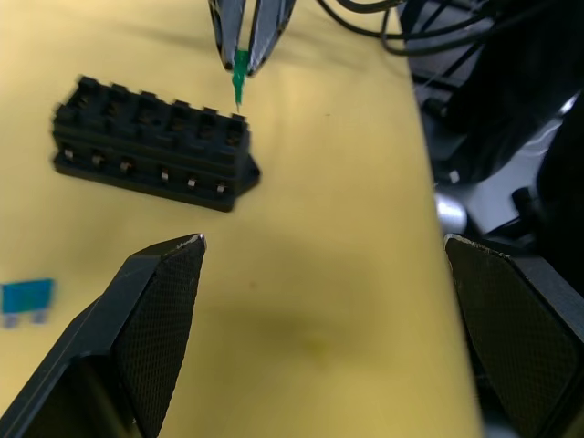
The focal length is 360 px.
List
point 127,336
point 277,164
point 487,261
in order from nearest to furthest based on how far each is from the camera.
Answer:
point 127,336
point 487,261
point 277,164

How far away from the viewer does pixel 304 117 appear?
241 millimetres

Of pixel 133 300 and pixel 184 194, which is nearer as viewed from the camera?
pixel 133 300

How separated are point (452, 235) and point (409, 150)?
6.16 inches

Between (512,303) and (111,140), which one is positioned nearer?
(512,303)

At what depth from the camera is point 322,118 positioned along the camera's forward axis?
246 mm

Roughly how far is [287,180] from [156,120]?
3.06 inches

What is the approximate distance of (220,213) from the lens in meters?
0.19

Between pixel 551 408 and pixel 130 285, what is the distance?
7.8cm

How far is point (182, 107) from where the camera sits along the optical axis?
17.2 cm

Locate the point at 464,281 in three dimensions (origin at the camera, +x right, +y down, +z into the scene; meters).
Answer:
(0.045, 0.017, 0.095)

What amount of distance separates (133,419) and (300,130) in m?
0.20

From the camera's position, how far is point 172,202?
0.19 meters

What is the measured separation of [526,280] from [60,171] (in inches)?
7.89

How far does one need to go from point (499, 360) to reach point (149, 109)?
171mm

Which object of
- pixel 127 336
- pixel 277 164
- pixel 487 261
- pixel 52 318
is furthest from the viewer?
pixel 277 164

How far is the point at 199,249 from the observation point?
99 mm

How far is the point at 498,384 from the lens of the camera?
0.255 feet

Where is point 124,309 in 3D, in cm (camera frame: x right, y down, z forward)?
(-2.9, 1.6, 6.1)

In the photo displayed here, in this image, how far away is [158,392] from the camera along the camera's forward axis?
2.76 inches

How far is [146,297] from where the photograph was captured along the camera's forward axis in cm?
6.5

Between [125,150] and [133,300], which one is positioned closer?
[133,300]

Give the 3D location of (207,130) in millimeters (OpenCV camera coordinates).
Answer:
(-41, -42, 176)
